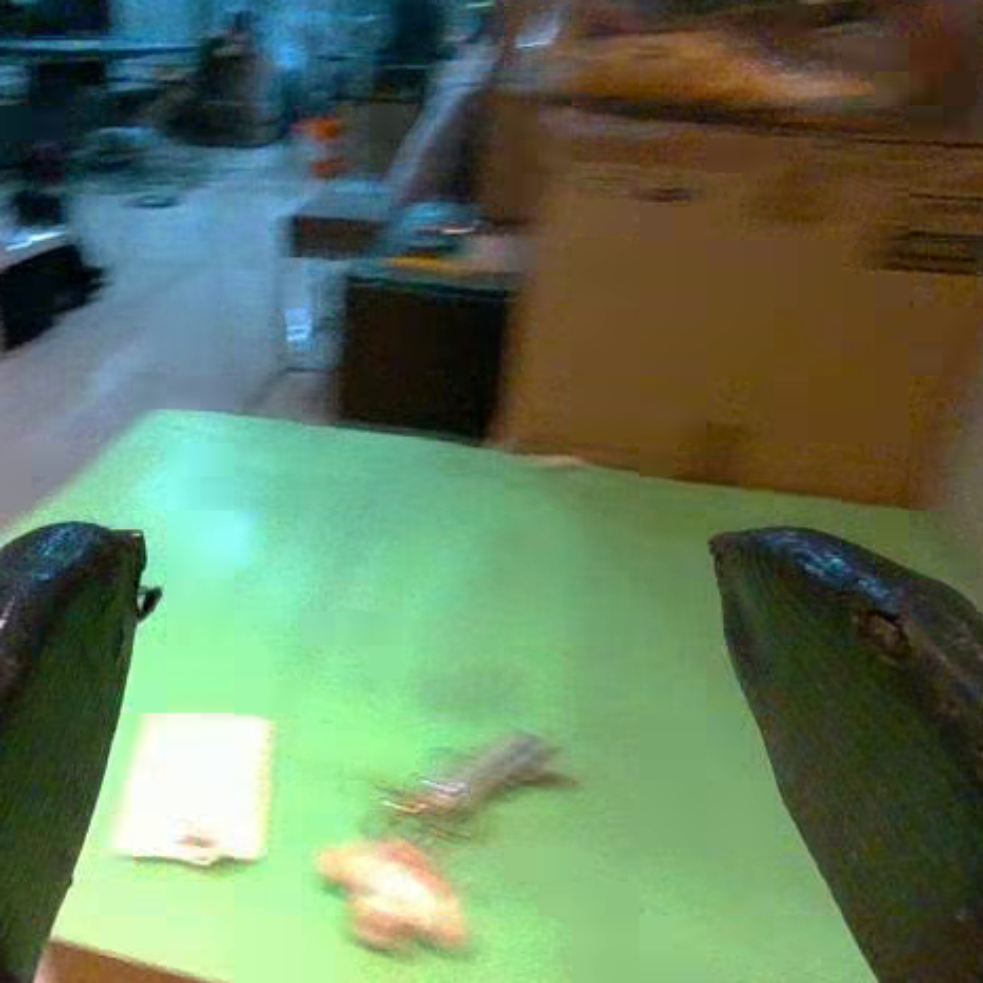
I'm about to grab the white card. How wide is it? 64 millimeters
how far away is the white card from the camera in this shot 371 millimeters
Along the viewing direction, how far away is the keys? 376 millimeters
